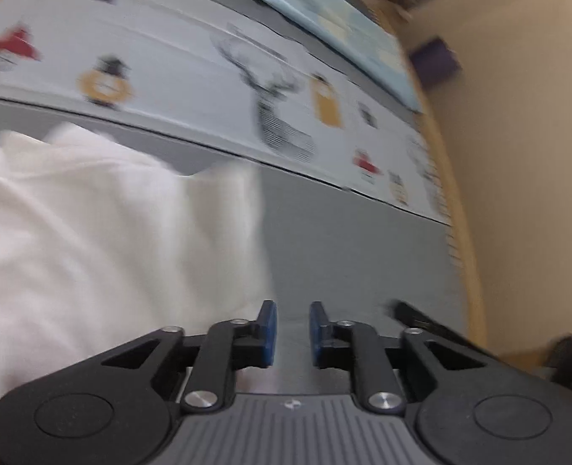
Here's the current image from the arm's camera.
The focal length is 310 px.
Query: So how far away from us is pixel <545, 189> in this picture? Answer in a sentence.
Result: In this image, the depth of pixel <545, 189> is roughly 908 millimetres.
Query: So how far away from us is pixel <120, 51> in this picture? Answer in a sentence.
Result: In this image, the depth of pixel <120, 51> is roughly 291 millimetres.
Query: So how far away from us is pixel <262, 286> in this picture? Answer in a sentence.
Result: In this image, the depth of pixel <262, 286> is roughly 339 millimetres.
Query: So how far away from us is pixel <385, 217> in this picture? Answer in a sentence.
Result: In this image, the depth of pixel <385, 217> is roughly 589 millimetres.
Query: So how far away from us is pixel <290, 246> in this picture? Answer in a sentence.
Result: In this image, the depth of pixel <290, 246> is roughly 388 millimetres.
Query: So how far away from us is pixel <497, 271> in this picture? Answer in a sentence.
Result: In this image, the depth of pixel <497, 271> is roughly 1032 millimetres.
